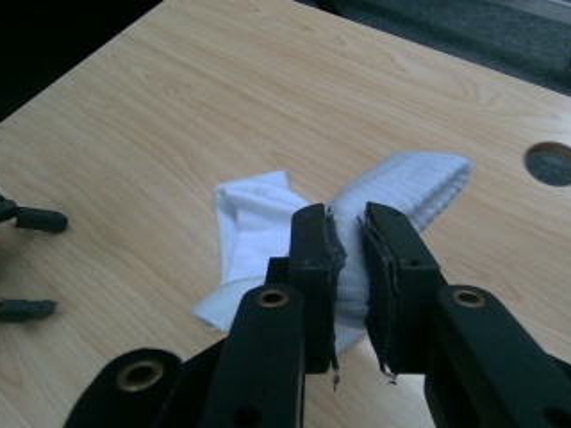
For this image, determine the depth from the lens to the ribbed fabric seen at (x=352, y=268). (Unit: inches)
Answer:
4
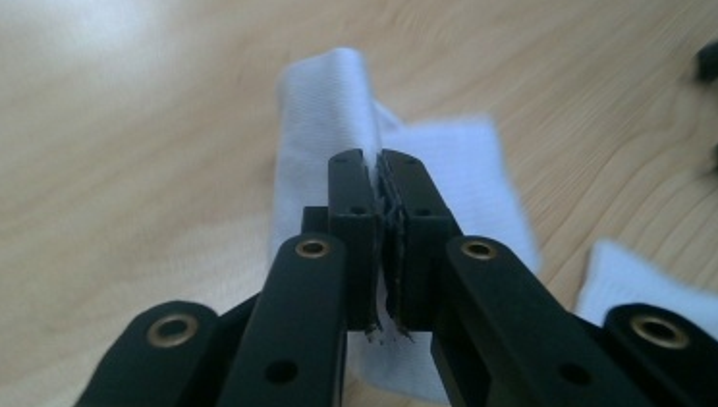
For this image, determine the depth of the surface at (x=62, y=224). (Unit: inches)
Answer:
6
